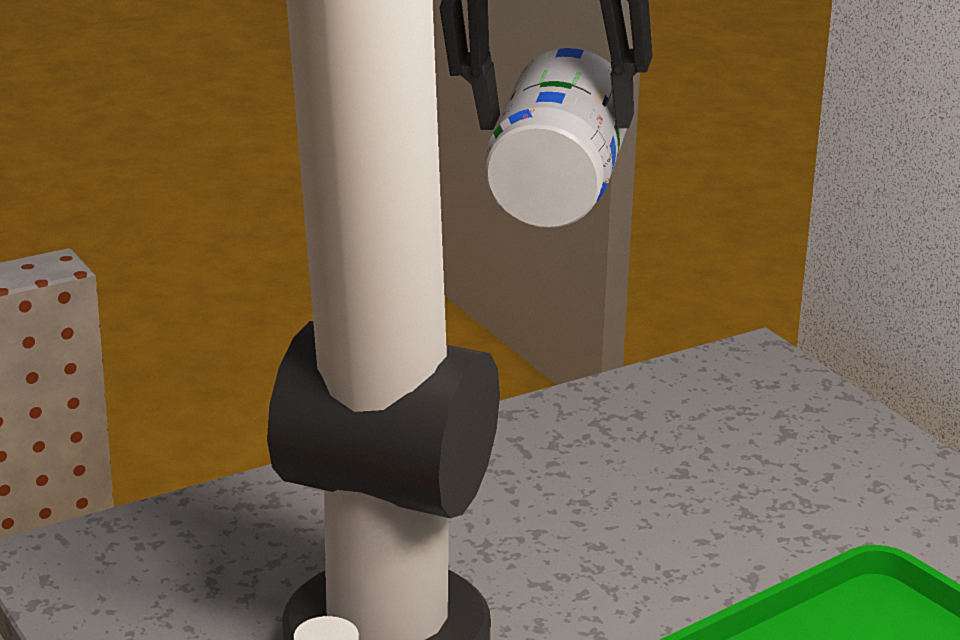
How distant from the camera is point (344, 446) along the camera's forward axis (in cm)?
109.2

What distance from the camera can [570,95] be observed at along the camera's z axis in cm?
131.2

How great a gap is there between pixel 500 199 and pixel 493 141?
0.039 m

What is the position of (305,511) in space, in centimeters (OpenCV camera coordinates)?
(-11.9, 13.0, 135.5)

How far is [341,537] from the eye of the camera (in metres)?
1.137

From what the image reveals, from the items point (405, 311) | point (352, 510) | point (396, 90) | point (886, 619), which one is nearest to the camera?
point (396, 90)

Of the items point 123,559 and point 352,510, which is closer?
point 352,510

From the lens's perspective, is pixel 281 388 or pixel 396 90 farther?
pixel 281 388

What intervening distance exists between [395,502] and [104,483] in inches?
67.44

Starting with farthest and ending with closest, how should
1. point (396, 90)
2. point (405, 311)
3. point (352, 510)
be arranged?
1. point (352, 510)
2. point (405, 311)
3. point (396, 90)

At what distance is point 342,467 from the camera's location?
110.0 centimetres

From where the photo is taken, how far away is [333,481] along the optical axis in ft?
3.643

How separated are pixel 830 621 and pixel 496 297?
235.6cm

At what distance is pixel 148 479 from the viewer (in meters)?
3.172

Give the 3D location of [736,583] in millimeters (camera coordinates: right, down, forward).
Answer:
(166, 171, 1288)

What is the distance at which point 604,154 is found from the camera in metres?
1.302

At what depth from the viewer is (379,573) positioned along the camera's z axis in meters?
1.138

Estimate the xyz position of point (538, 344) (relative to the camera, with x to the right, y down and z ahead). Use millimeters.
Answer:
(103, 43, 3488)

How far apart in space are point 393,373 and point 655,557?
317mm

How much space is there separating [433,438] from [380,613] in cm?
13.6

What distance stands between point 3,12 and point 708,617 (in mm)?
4332

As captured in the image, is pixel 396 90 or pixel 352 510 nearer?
pixel 396 90

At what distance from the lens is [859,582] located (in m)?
1.286
